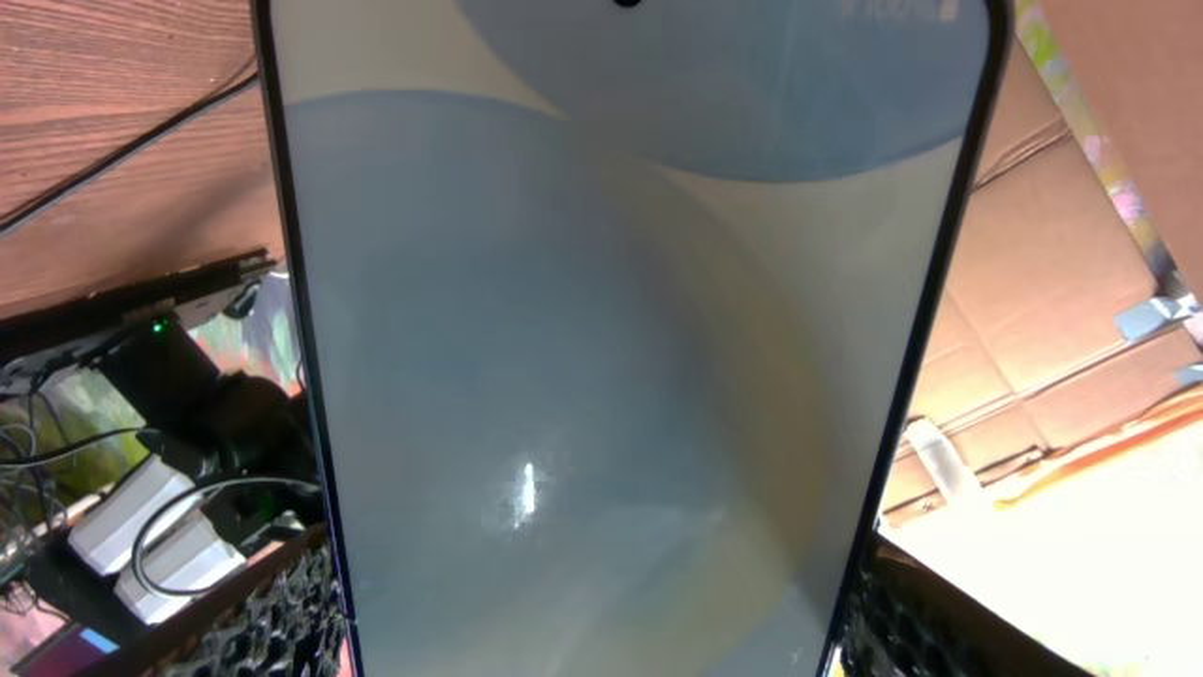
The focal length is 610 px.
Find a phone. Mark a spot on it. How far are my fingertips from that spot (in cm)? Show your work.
Where the fingertips would meet: pixel (597, 555), depth ≈ 9.5 cm
Phone: pixel (624, 194), depth ≈ 6.8 cm
Forward = object depth - fingertip depth = 6.8 - 9.5 = -2.7 cm
Right of the fingertips ≈ 0.3 cm
Down from the fingertips ≈ -5.0 cm
Distance = √(forward² + right² + down²) = √((-2.7)² + 0.3² + (-5.0)²) = 5.7 cm
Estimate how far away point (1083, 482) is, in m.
0.912
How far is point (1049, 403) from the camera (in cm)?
88.7
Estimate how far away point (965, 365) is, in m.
0.896
